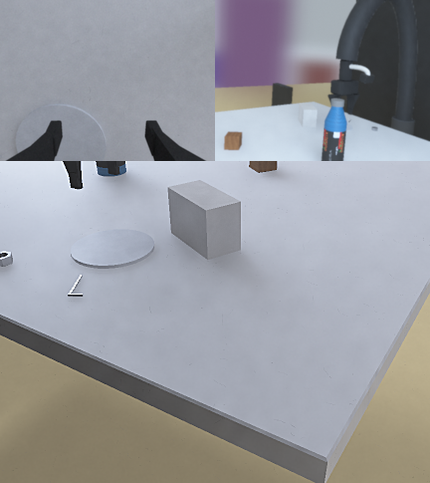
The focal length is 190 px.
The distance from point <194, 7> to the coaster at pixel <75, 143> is 187 millimetres.
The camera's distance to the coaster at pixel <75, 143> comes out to 214 millimetres.
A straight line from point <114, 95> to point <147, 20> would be 83 millimetres long.
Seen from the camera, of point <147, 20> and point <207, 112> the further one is point <207, 112>.
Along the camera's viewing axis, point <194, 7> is 174 millimetres out.
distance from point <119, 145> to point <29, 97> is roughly 116 millimetres
